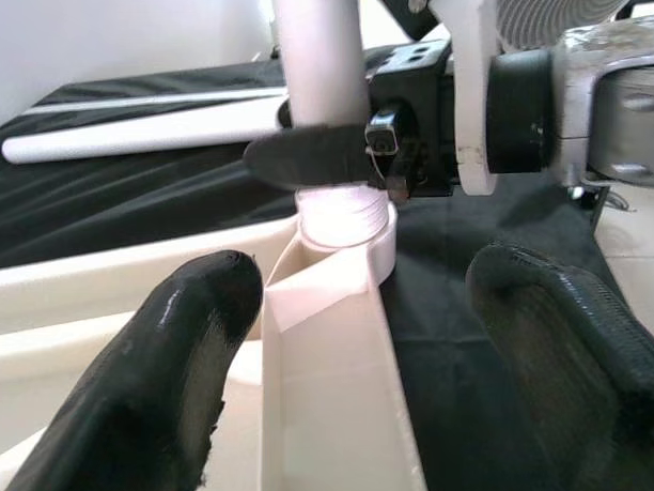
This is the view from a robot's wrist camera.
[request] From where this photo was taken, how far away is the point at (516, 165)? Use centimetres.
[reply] 15.9 centimetres
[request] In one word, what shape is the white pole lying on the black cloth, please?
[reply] Cylindrical
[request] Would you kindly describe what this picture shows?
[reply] A robot gripper with dark fingers holds an upright white tube at a ring-shaped holder on a white plastic structure, with black cloth and another white tube behind it.
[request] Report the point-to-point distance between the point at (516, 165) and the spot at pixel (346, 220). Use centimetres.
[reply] 10.2 centimetres
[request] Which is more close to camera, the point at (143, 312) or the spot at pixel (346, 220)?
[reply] the point at (143, 312)
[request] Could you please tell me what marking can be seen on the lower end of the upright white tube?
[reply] Fine ridges around it
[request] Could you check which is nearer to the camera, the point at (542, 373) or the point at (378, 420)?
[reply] the point at (542, 373)
